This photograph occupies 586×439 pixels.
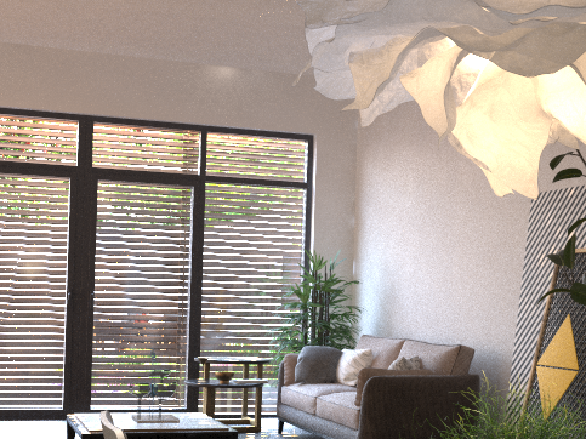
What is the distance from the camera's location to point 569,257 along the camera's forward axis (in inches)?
231

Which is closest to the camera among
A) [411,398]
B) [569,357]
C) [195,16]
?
[569,357]

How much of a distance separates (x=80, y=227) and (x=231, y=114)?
1.84 m

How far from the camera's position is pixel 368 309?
10.6 m

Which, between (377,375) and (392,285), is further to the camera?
(392,285)

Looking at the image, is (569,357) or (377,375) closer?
(569,357)

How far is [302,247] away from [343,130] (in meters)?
1.28

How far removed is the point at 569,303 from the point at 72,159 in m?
5.52

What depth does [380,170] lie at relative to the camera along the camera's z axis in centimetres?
1051

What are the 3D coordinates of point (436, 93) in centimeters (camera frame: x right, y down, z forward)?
(30, -26, 228)

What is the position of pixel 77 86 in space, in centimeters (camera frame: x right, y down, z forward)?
(-202, -124, 1041)

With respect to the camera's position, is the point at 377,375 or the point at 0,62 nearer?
the point at 377,375

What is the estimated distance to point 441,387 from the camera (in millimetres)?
7655

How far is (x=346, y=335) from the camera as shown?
36.2ft

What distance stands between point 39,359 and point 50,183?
1676mm

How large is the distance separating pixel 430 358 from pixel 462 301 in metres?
0.72

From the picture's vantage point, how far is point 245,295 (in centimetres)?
1093

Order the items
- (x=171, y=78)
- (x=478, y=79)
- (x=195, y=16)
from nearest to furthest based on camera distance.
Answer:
(x=478, y=79) < (x=195, y=16) < (x=171, y=78)

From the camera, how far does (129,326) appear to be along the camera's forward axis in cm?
1058

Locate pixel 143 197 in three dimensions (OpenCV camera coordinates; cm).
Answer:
(-146, -21, 1070)

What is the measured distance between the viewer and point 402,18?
6.97 ft

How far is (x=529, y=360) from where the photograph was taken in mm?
7219

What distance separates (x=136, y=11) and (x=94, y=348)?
348cm
